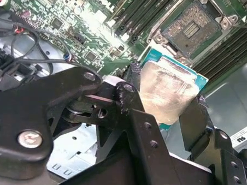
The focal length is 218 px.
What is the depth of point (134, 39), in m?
0.28
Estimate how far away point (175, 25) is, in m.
0.27
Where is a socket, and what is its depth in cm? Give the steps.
Location: (191, 27)
Opposite edges: (176, 48), (215, 9)
Size in pixels = sqrt((215 - 176)^2 + (48 - 9)^2) = 55 px
Real size ≈ 6.6 cm
Depth = focal length * real size / size in pixels = 218 * 6.6 / 55 = 26.2 cm
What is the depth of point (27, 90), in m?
0.08
